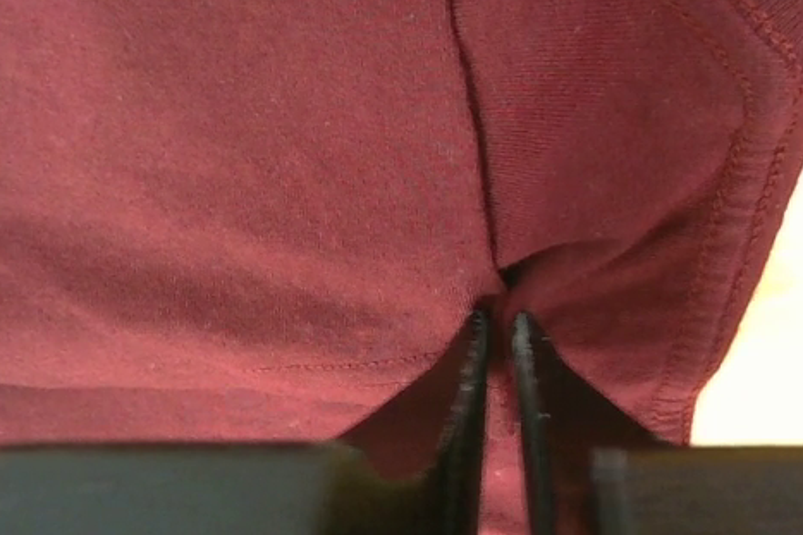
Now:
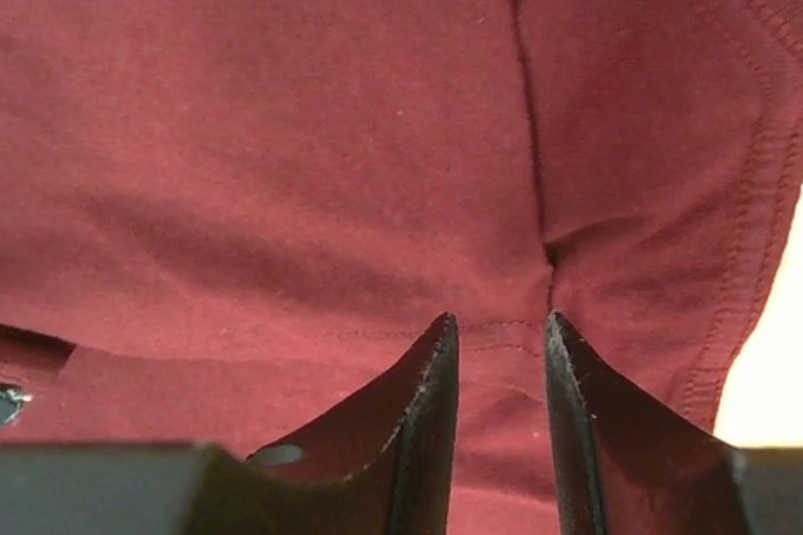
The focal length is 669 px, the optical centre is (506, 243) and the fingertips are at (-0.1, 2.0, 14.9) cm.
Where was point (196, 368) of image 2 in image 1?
[134, 397]
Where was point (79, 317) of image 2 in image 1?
out of view
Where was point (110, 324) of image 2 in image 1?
[24, 361]
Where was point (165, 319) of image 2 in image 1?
[85, 355]
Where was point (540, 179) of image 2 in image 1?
[490, 198]
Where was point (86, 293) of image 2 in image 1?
out of view
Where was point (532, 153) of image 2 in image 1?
[479, 169]
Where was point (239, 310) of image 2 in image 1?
[165, 345]
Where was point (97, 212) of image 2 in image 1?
out of view
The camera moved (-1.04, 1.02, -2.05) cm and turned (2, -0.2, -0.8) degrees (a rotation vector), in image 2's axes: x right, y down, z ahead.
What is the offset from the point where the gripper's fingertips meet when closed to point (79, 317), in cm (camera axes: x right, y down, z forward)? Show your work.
Match in image 1: out of view, so can't triangulate
Depth ≈ 19.1 cm
Right of the camera ≈ -12.4 cm
Down from the camera ≈ 2.2 cm
Offset = (right, down, depth) − fingertips = (-12.4, 2.2, 19.1) − (-0.1, 2.0, 14.9) = (-12.3, 0.2, 4.2) cm
Between the fingers? no
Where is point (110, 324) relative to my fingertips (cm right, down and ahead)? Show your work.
Match in image 1: (24, 361)
Lens distortion: small
With the camera's turn undone = (24, 361) rotated by (-2, 0.2, 0.8) degrees = (23, 378)
Shift in x = 23 − 110 = -87 px
Pixels from centre = 23 − 506 = -483 px
Depth = (focal length × move right − pixels from centre × move ahead) ÷ shift = (669 × (-1.04) − (-483) × (-2.05)) ÷ (-87) = (-695.76 − 990.15) ÷ (-87) = -1685.91 ÷ (-87) = 19.4 cm
Right of the camera = (x − centre x) × depth ÷ focal length = (110 − 506) × 19.4 ÷ 669 = -11.5 cm
Down from the camera = (y − centre y) × depth ÷ focal length = (324 − 243) × 19.4 ÷ 669 = 2.3 cm
Offset = (right, down, depth) − fingertips = (-11.5, 2.3, 19.4) − (-0.1, 2.0, 14.9) = (-11.4, 0.3, 4.5) cm
Between the fingers? no
